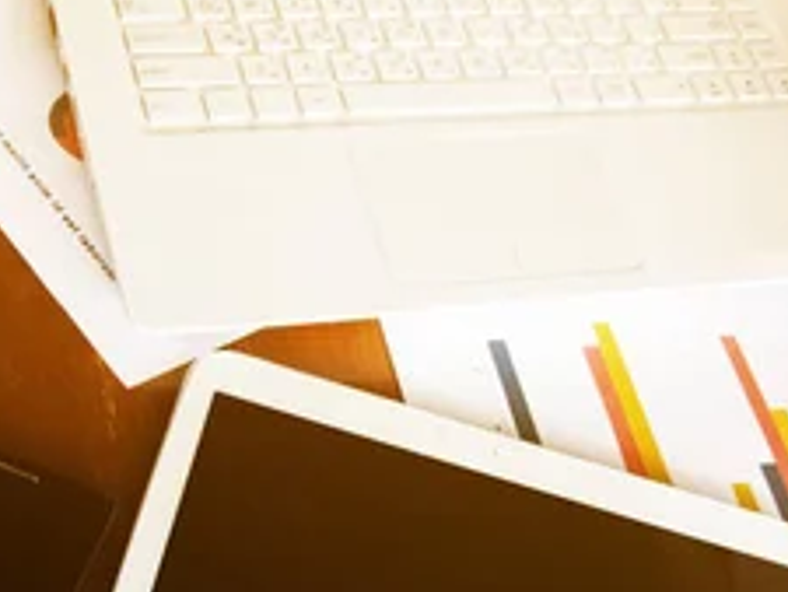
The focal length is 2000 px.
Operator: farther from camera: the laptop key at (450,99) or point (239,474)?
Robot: laptop key at (450,99)
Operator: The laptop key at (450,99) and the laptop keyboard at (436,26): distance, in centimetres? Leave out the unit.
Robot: 3.9
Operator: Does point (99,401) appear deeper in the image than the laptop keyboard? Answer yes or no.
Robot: no
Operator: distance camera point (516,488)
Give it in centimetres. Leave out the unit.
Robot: 71.1
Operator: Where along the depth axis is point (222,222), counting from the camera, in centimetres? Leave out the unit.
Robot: 75.0
